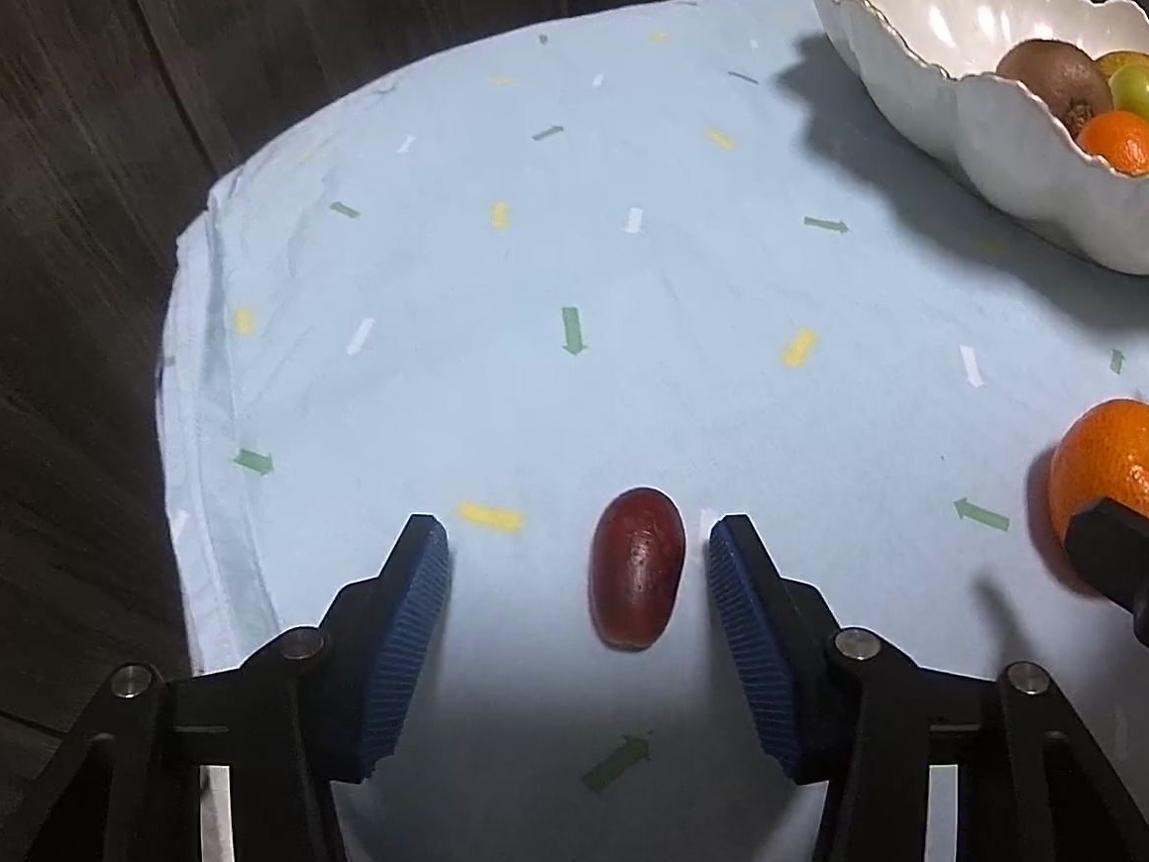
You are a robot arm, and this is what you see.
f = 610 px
Q: Can you tell me if the small red tomato located at x=636, y=550 is right or left of the brown kiwi located at x=1049, y=67 in this shot?
A: Left.
Q: With the wrist camera held in place, toward which side should the scalloped bowl located at x=917, y=23 be moved to centre it horizontally in the image?
A: Left.
Q: Seen from the camera, does the small red tomato located at x=636, y=550 appear closer or farther than the scalloped bowl located at x=917, y=23?
A: Closer.
Q: Measured against the pale blue cloth located at x=713, y=121, does the brown kiwi located at x=1049, y=67 sit left or right in the frame?
A: Right.
Q: Using the scalloped bowl located at x=917, y=23 as the anchor, which vertical direction in the image is the small red tomato located at x=636, y=550? Answer up or down.
A: Down.
Q: is the small red tomato located at x=636, y=550 closer to the camera than the brown kiwi located at x=1049, y=67 or farther? one word please
A: Closer.
Q: The small red tomato located at x=636, y=550 won't move. To reach it, does the brown kiwi located at x=1049, y=67 go up or down in the image?
A: Down.
